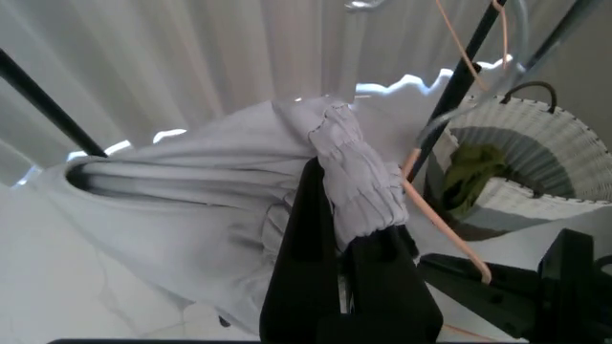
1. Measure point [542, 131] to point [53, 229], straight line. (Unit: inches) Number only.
72.5
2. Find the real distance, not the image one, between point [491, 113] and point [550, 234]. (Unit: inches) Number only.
23.5
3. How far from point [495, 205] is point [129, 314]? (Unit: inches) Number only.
49.5
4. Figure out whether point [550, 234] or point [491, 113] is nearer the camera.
point [491, 113]
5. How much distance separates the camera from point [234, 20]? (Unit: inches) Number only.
41.7
